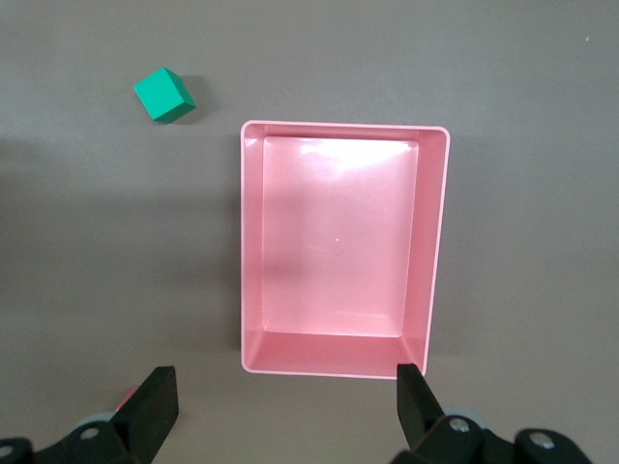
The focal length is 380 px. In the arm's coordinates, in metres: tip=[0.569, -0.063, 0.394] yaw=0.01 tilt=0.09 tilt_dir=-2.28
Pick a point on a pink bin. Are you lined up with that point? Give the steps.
Pink bin: at (342, 198)
Going straight down, the gripper lands at: (317, 225)
Offset right in the picture ≈ 0.036 m
Offset up in the picture ≈ 0.040 m
Picture right, in the arm's axes = (cos(yaw), sin(yaw)) = (cos(0.01), sin(0.01)) = (1.000, 0.010)
Picture up, in the arm's axes = (-sin(yaw), cos(yaw)) = (-0.010, 1.000)
Move = offset right × picture right + offset up × picture up = 0.036 × (1.000, 0.010) + 0.040 × (-0.010, 1.000) = (0.036, 0.040) m
Goal = tip + move = (0.569, -0.063) + (0.036, 0.040) = (0.605, -0.023) m
Length of the move = √(0.036² + 0.040²) = 0.054 m
Lined up (within 0.02 m)? 0.054 ≥ 0.02, so no
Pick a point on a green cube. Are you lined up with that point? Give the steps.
Green cube: at (166, 99)
Going straight down, the gripper lands at: (317, 225)
Offset right in the picture ≈ -0.186 m
Offset up in the picture ≈ 0.173 m
Picture right, in the arm's axes = (cos(yaw), sin(yaw)) = (cos(0.01), sin(0.01)) = (1.000, 0.010)
Picture up, in the arm's axes = (-sin(yaw), cos(yaw)) = (-0.010, 1.000)
Move = offset right × picture right + offset up × picture up = -0.186 × (1.000, 0.010) + 0.173 × (-0.010, 1.000) = (-0.188, 0.171) m
Goal = tip + move = (0.569, -0.063) + (-0.188, 0.171) = (0.381, 0.108) m
Length of the move = √((-0.188)² + 0.171²) = 0.254 m
Lined up (within 0.02 m)? 0.254 ≥ 0.02, so no
